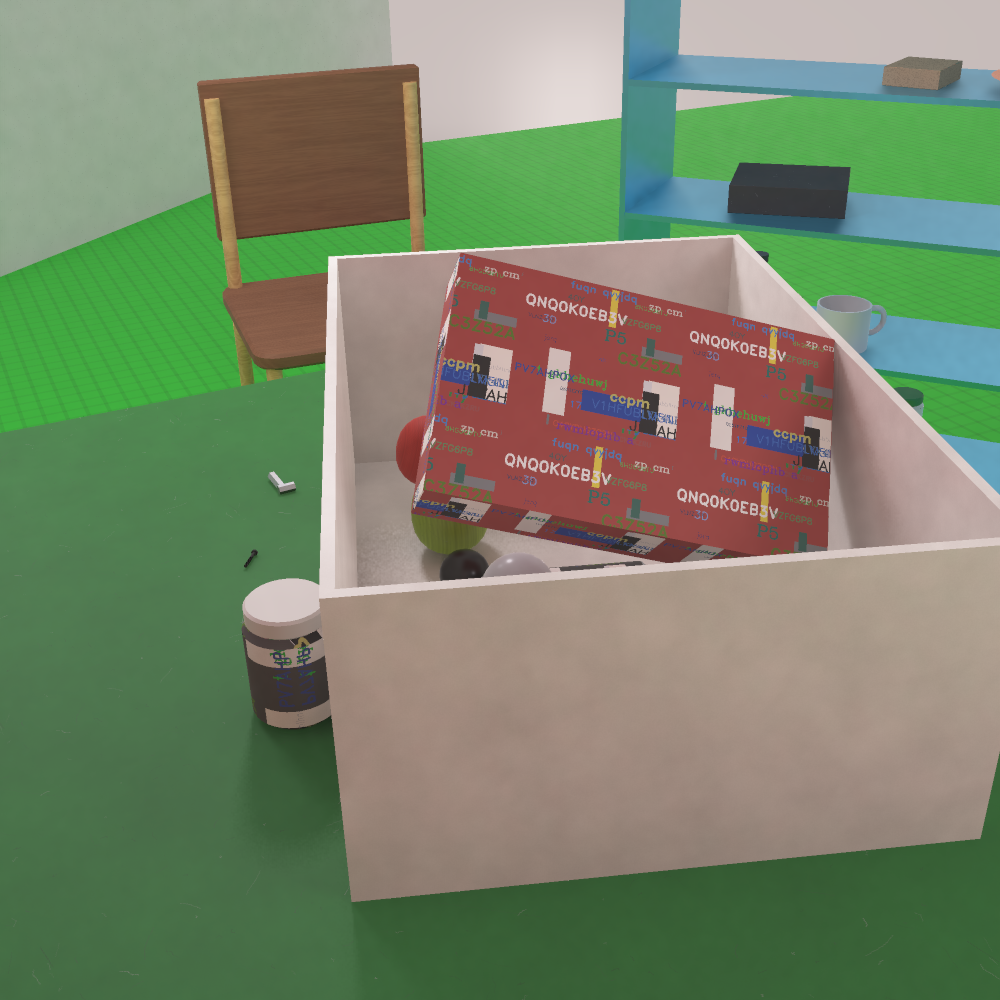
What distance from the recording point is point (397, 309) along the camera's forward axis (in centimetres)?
119.3

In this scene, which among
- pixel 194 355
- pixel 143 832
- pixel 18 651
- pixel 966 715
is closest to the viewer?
pixel 966 715

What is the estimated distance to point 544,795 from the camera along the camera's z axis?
726mm

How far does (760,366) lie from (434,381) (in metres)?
0.246

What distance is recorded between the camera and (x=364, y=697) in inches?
26.67

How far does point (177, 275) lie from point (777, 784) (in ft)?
11.726

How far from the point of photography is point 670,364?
0.910 m

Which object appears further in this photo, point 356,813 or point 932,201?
point 932,201

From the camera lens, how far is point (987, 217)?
2030mm

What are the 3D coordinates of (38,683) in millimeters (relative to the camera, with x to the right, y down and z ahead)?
(-357, 142, 950)

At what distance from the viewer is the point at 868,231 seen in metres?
1.974

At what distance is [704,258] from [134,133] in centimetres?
374.8

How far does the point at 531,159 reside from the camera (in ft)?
17.372

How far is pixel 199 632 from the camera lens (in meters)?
1.007

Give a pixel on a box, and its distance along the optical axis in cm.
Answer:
(624, 421), 88.6 cm

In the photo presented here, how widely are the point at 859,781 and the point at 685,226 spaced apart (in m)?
3.808

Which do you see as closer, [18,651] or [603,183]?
[18,651]

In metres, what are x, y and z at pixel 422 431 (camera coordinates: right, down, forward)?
(-0.065, -0.057, 1.028)
